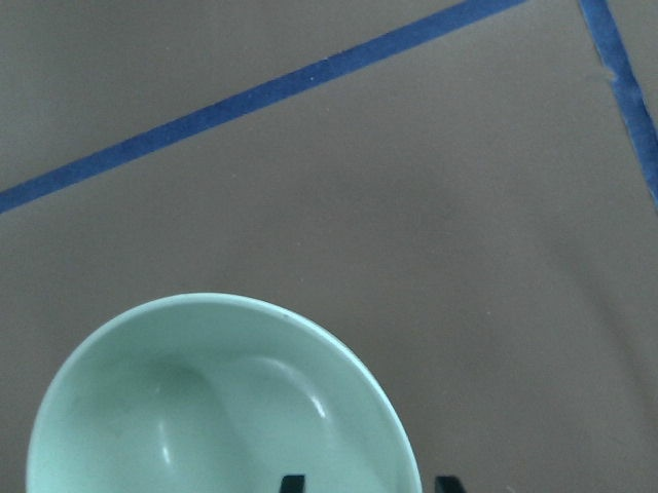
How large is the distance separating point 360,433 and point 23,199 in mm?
191

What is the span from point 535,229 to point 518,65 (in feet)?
0.216

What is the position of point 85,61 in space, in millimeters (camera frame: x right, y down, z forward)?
(-114, -86, 222)

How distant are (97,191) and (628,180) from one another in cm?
22.7

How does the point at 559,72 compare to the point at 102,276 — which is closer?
the point at 559,72

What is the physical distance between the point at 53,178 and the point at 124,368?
104 millimetres

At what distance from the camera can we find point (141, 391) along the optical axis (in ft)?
0.637

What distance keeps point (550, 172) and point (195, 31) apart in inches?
6.43

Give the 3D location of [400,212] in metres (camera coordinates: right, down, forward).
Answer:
(0.029, -0.014, 0.198)

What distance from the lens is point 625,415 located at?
183 millimetres

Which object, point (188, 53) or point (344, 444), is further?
point (188, 53)

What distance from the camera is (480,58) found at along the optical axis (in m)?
0.192

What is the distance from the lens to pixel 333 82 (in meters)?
0.202

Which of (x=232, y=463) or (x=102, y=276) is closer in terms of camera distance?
(x=232, y=463)

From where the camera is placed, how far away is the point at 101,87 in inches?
8.69

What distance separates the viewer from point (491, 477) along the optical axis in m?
0.191

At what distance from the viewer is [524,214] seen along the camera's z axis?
0.189m

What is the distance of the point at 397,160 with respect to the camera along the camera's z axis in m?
0.198

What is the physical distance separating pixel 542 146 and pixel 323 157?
88 mm

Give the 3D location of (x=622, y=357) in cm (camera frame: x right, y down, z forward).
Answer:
(11.3, 4.4, 18.3)

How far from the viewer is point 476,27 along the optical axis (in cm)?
19.2
